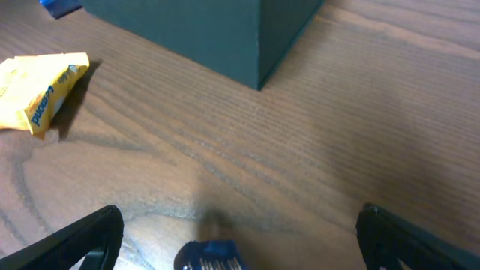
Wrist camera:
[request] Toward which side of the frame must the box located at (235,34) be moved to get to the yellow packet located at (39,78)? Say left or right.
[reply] left
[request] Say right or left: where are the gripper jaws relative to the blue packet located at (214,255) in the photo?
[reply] right
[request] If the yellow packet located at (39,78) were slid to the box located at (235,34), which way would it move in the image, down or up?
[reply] up
